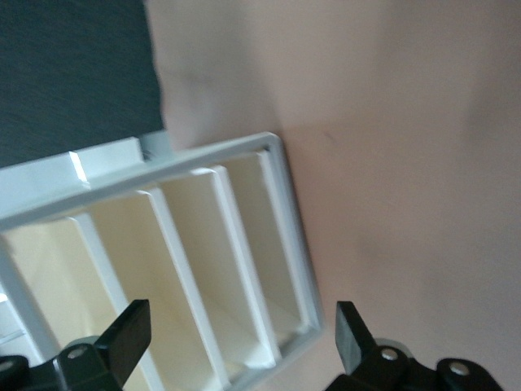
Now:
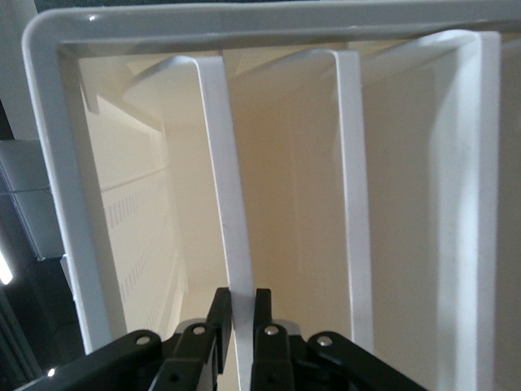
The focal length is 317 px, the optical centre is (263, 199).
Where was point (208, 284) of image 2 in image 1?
[110, 314]
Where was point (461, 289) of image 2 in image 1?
[245, 279]
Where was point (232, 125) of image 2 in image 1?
[104, 245]
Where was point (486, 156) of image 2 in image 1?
[235, 219]
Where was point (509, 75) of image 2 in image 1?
[243, 171]
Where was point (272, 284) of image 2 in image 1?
[161, 299]
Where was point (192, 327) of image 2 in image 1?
on the gripper
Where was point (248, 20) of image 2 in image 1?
[99, 194]
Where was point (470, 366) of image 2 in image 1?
[258, 314]
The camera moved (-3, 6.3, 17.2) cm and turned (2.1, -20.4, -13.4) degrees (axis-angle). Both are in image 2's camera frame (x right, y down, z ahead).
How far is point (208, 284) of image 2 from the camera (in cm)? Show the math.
Same point in image 1: (110, 314)
Lens distortion: small
Without the rotation = (110, 314) rotated by (-2.1, 20.4, 13.4) degrees = (211, 291)
Parallax in y = 291 - 284 = 7 px, too small to triangulate
Depth by eye ~ 51.0 cm
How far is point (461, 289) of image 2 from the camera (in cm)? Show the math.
Same point in image 1: (245, 279)
Lens distortion: small
Without the rotation = (245, 279) rotated by (-2.1, 20.4, 13.4) degrees = (339, 301)
Parallax in x = 339 - 461 = -122 px
Pixels from centre = 339 - 263 = 76 px
Depth = (focal length * move right - pixels from centre * move ahead) / parallax = (317 * (-3) - 76 * 17.2) / (-122) = (-951 - 1307.2) / (-122) = -2258.2 / (-122) = 18.5 cm
